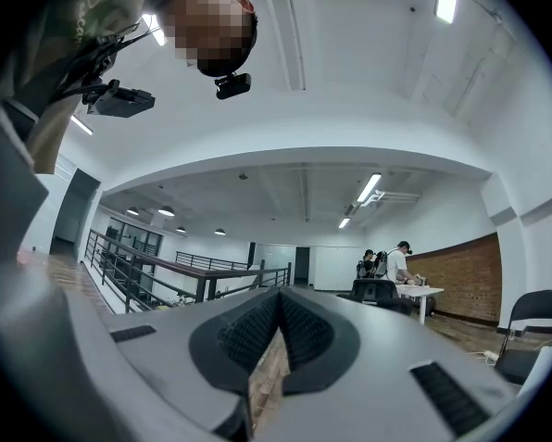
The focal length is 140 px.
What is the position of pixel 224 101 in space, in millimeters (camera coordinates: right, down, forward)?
(-866, -1964, 1777)

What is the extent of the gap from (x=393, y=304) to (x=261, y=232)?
5.170 metres

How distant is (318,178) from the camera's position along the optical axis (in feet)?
11.164

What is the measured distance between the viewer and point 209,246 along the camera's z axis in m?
5.667

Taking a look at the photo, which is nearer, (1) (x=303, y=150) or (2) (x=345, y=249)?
(1) (x=303, y=150)

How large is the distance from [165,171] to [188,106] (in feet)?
4.326

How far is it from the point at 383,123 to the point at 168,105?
10.980 feet

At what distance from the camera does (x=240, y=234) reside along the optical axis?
18.479 feet

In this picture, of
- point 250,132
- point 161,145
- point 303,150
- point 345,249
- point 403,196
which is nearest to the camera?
point 303,150

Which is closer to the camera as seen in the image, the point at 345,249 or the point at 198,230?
the point at 345,249

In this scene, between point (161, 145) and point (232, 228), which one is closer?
point (161, 145)

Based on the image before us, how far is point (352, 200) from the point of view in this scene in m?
4.174

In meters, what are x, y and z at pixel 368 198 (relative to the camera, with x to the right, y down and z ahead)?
(2.226, -0.521, 2.956)

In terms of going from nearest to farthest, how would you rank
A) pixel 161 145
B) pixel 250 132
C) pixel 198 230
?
1. pixel 250 132
2. pixel 161 145
3. pixel 198 230

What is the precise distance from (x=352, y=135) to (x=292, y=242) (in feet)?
15.291

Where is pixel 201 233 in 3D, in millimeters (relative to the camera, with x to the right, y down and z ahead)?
(-3333, 601, 5815)

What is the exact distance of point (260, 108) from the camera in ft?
4.845

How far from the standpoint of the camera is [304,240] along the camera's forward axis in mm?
5384

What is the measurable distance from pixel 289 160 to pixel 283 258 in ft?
14.999

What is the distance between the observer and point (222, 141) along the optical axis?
4.600ft

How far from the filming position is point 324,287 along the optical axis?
4.945 metres

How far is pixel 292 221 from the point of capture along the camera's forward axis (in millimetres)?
5644

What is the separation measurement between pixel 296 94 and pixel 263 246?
5.033 metres
